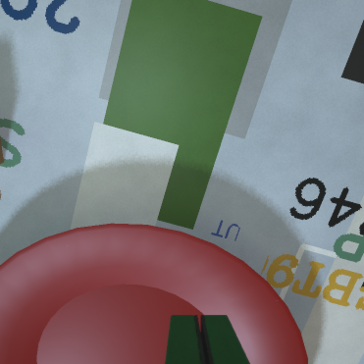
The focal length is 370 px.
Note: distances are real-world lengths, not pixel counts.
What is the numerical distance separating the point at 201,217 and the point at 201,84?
77 millimetres

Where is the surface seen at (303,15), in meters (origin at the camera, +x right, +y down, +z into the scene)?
(0.062, -0.085, 0.193)

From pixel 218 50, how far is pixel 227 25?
13 millimetres

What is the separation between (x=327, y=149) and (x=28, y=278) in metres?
0.187

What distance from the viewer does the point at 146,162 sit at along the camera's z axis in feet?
0.694

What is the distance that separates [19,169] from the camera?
0.210 meters

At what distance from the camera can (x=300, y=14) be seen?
19.2 cm

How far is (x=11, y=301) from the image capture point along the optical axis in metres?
0.219

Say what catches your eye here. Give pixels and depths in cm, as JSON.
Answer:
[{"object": "plate", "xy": [113, 322], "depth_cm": 23.6}]

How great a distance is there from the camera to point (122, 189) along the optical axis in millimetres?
216

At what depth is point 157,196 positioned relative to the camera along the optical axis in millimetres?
217

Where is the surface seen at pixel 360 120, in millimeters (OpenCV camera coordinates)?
(97, -34, 209)

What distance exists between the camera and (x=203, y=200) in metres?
0.219

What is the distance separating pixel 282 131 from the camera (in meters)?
0.209
